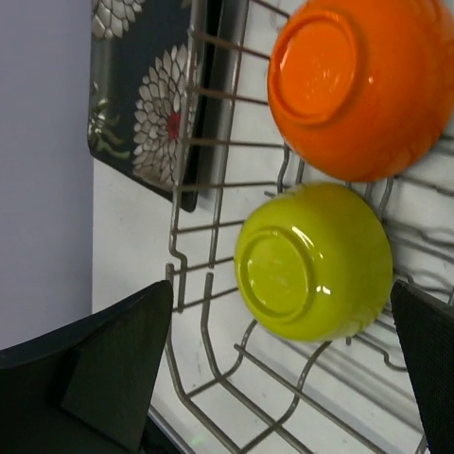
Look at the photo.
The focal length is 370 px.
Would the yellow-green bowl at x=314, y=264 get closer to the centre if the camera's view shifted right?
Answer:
yes
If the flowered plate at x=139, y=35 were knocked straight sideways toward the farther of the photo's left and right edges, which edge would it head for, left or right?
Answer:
right
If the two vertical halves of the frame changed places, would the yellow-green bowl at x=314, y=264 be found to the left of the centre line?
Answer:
yes
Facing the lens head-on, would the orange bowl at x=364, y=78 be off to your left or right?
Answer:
left
